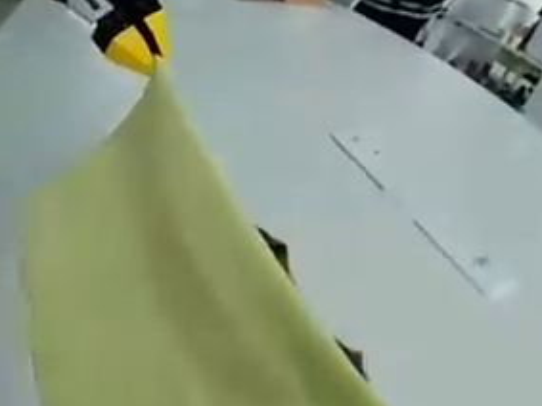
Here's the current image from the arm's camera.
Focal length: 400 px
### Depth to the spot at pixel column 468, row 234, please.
39.8 centimetres

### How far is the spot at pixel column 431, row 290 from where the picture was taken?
32.4 centimetres

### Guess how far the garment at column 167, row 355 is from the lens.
21.0 centimetres

